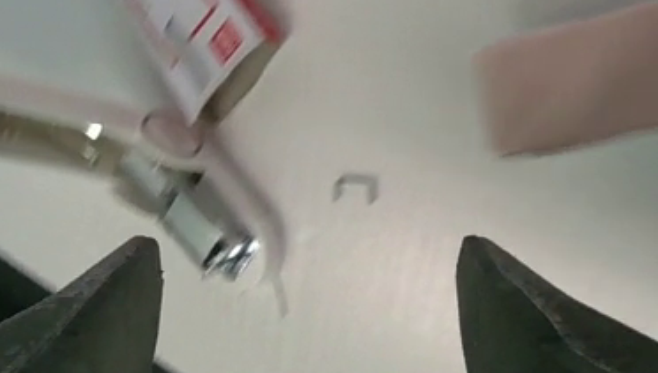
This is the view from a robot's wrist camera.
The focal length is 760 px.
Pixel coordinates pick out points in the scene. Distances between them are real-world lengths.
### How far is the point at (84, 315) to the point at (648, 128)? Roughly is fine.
10cm.

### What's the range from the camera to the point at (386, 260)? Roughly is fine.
22cm.

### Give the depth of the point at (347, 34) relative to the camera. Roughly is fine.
21cm.

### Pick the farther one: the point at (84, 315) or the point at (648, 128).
The point at (648, 128).

